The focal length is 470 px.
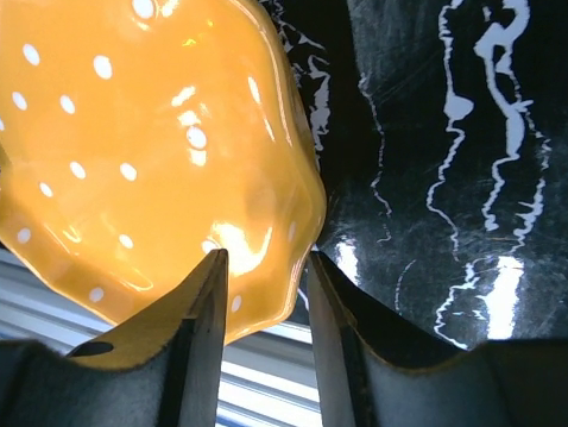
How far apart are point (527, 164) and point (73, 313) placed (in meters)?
0.279

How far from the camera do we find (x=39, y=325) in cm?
33.7

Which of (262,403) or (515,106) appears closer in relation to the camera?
(515,106)

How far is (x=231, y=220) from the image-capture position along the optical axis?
172 mm

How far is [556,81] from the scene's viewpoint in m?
0.112

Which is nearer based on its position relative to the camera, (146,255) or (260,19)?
(260,19)

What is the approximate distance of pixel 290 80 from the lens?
13.3 cm

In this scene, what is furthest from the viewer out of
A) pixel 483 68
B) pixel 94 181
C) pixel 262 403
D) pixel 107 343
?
pixel 262 403

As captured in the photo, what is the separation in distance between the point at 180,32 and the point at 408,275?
110 millimetres

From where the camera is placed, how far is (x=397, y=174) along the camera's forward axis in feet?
0.474

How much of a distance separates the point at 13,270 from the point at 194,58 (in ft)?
0.813

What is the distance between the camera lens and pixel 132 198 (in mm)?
189

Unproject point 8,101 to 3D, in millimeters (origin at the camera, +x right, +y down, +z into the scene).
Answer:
(-115, -47, 189)

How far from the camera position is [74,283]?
0.222m

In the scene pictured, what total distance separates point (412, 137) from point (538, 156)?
3.3cm

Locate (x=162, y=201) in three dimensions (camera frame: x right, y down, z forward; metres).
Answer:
(-0.048, -0.005, 0.183)

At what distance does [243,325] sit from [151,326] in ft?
0.316

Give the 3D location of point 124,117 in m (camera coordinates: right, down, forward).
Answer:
(-0.058, -0.035, 0.166)

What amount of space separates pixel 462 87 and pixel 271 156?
2.30 inches

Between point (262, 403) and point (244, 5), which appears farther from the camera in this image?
point (262, 403)

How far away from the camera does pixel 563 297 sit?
0.145m

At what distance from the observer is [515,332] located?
16.0 centimetres

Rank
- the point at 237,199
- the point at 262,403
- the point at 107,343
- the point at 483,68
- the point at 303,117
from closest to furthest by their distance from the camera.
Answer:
the point at 107,343, the point at 483,68, the point at 303,117, the point at 237,199, the point at 262,403
